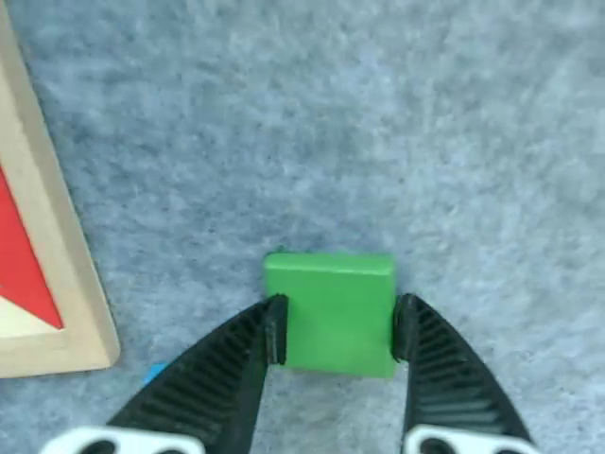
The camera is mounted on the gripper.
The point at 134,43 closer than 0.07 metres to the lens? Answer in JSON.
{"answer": false}
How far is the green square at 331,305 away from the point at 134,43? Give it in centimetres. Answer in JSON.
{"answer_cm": 8.2}
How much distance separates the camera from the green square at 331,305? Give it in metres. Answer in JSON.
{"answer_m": 0.116}
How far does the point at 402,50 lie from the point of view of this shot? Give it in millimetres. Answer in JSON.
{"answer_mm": 101}
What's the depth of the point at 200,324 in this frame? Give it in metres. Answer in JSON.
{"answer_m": 0.131}
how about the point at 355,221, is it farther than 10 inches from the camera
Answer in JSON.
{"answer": false}
